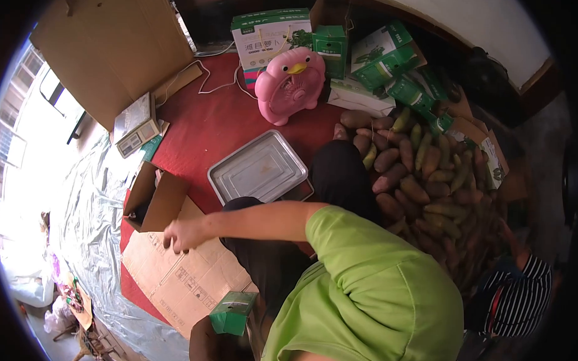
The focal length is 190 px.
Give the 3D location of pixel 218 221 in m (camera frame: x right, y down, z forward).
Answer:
(-0.117, 0.069, 0.298)

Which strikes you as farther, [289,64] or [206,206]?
[206,206]

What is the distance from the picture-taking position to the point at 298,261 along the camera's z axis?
36.3 centimetres

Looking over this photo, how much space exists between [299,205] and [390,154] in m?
0.674

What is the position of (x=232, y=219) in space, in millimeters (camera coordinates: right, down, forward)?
(-92, 63, 299)

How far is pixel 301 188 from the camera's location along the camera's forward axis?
74.6 centimetres

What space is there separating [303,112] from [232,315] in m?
0.929

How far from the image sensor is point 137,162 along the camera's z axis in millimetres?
853

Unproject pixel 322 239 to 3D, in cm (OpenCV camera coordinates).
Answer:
(4.6, 7.9, 24.8)

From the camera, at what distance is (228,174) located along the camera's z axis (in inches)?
28.91

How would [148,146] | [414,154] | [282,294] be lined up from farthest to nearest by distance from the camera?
1. [148,146]
2. [414,154]
3. [282,294]

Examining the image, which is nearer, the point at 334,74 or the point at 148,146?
the point at 334,74

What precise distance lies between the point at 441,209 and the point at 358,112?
1.955 ft

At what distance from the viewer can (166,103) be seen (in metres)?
0.942

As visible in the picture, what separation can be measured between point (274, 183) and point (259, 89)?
359 mm

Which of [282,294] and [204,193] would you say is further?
[204,193]

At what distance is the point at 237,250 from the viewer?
393 mm

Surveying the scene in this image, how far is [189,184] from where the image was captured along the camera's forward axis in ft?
2.691

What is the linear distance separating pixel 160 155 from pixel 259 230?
87.9cm

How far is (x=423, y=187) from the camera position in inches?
30.07

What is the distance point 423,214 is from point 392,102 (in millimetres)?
552

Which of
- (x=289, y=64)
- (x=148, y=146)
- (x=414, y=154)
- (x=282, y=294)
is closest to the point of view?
(x=282, y=294)

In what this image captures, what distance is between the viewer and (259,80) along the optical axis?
63.4cm
